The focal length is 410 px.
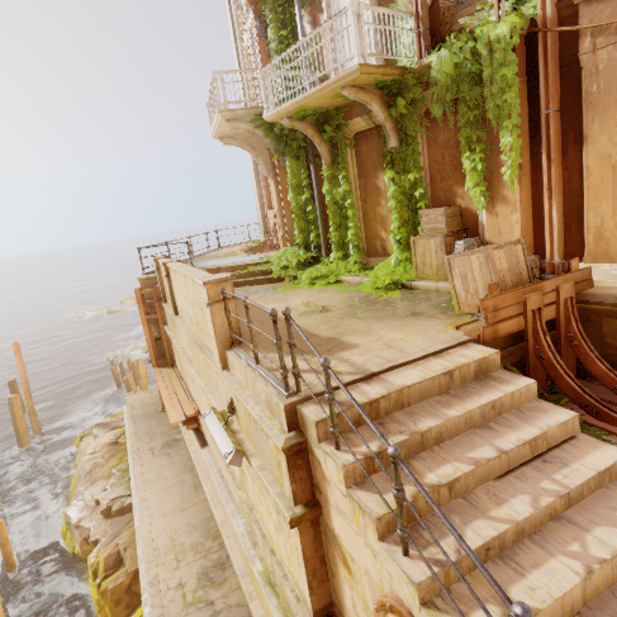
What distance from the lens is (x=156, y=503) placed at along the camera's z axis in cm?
1022

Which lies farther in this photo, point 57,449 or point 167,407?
point 57,449

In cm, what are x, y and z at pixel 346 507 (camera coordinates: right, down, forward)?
(36, 192, 408)

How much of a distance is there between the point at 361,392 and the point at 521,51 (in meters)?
6.56

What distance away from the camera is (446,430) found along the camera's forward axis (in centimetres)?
446

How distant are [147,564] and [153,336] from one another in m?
7.81

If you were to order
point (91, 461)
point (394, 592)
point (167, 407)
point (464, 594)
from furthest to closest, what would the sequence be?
1. point (91, 461)
2. point (167, 407)
3. point (394, 592)
4. point (464, 594)

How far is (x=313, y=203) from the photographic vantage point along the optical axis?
1260 centimetres

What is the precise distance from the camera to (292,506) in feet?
15.5

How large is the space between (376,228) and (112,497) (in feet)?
37.7

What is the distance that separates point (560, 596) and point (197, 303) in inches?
267

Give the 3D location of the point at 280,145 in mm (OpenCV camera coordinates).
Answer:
(-880, -5083, 12272)

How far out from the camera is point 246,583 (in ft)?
24.9

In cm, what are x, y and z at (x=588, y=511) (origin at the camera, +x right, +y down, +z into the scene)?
(250, 181, 392)

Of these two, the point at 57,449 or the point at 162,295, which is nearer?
the point at 162,295

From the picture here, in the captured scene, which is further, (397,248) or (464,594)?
(397,248)

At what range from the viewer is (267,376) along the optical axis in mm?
5269

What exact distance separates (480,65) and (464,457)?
681 centimetres

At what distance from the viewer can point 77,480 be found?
1563cm

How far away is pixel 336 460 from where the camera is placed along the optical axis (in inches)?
158

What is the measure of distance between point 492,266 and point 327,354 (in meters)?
2.75

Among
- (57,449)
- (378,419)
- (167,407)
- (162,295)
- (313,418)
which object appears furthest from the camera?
(57,449)

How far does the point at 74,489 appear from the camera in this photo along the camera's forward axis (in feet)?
50.9
